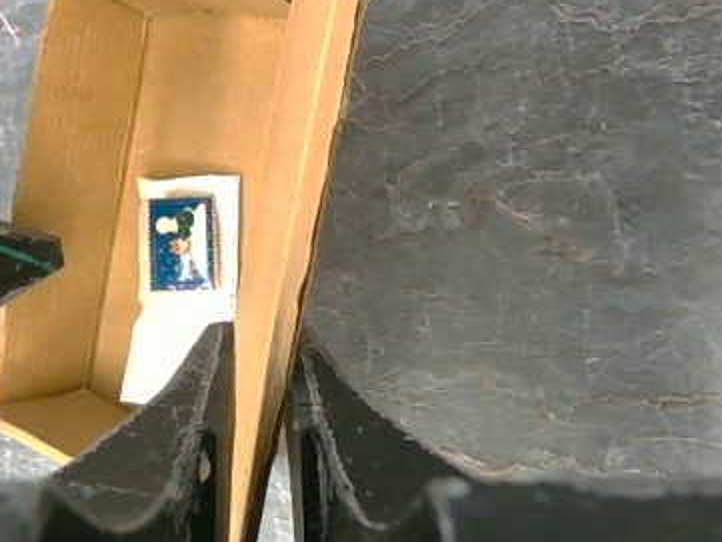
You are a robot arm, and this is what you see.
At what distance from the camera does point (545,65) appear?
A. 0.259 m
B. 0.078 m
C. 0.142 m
A
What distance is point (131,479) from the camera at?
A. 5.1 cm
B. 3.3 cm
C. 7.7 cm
C
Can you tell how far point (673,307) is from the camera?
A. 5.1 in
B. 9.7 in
B
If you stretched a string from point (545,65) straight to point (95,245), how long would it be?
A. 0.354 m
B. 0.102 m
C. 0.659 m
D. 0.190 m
D
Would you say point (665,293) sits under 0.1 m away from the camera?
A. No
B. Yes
A
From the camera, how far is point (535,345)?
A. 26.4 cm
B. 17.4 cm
A
